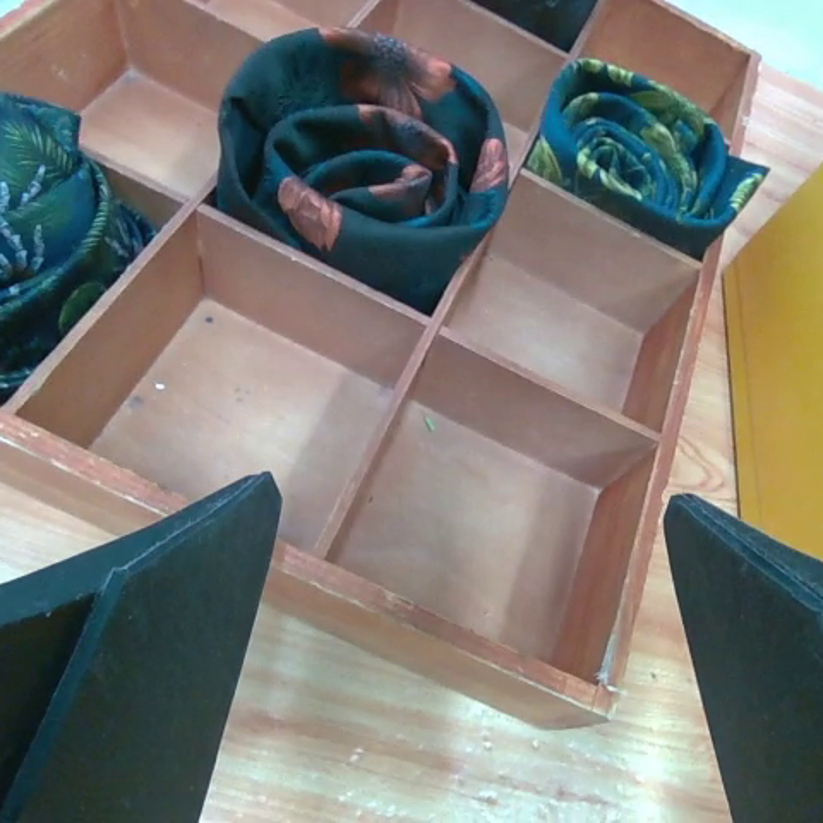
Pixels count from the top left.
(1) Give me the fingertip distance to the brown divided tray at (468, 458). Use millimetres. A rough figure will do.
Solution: 98 millimeters.
